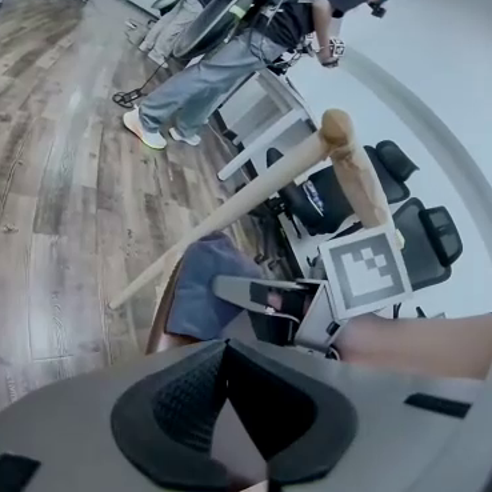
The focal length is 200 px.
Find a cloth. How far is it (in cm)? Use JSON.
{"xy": [199, 315], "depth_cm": 21.8}
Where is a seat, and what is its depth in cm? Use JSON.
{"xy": [315, 196], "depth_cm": 124.3}
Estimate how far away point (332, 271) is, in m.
0.147
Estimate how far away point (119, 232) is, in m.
0.673
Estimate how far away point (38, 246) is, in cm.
45.3
